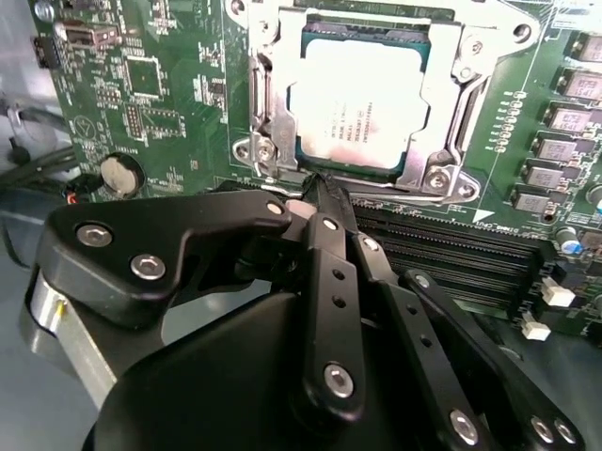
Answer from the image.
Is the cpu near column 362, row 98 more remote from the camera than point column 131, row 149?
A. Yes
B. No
B.
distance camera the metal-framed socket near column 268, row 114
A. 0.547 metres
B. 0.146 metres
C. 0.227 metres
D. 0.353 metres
B.
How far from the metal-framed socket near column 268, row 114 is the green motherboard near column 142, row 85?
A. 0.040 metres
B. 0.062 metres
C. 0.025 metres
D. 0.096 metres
B.
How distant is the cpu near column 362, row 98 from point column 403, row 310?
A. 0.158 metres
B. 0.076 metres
B.
